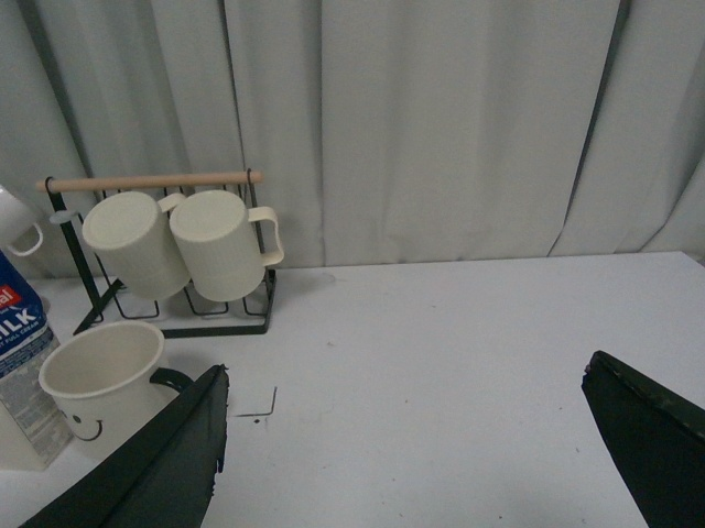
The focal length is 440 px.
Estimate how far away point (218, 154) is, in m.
0.527
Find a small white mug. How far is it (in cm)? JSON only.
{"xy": [126, 228], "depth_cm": 42.0}
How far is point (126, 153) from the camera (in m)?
0.511
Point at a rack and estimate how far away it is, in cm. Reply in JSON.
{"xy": [240, 182], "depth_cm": 48.1}
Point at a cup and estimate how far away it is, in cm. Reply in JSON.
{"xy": [216, 241], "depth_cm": 41.7}
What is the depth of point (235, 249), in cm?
43.6
